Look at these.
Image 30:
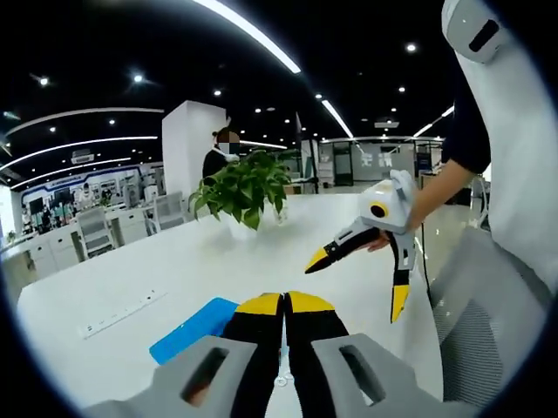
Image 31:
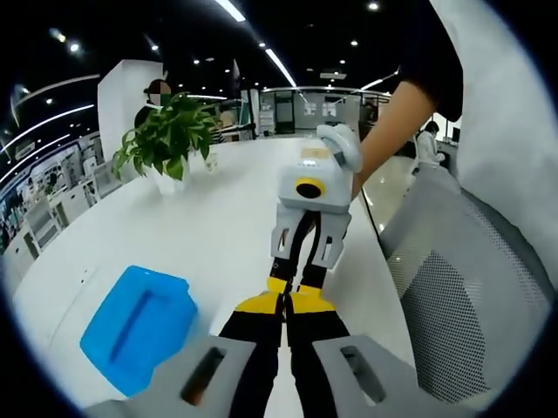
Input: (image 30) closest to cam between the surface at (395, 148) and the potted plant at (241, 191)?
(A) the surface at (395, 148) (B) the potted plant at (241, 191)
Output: (B) the potted plant at (241, 191)
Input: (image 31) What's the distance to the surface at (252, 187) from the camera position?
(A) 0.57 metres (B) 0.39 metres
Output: (A) 0.57 metres
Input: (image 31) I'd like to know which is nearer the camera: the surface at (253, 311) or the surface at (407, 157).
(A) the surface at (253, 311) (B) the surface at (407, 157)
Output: (A) the surface at (253, 311)
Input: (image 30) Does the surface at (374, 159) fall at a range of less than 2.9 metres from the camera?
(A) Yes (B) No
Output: (B) No
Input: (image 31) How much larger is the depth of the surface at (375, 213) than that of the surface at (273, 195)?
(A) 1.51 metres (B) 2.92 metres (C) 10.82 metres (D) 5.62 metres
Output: (A) 1.51 metres
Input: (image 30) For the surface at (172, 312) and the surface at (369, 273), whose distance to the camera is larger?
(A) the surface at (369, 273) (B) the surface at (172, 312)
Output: (A) the surface at (369, 273)
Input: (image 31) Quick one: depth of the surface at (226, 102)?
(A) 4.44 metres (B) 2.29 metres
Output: (A) 4.44 metres
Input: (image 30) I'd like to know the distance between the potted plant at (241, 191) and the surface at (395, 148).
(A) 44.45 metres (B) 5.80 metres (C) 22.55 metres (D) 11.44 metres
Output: (B) 5.80 metres
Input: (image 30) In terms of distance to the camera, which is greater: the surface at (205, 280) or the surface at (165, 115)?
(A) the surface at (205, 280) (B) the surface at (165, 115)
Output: (B) the surface at (165, 115)
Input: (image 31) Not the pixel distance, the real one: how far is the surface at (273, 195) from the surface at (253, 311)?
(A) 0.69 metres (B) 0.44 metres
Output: (B) 0.44 metres
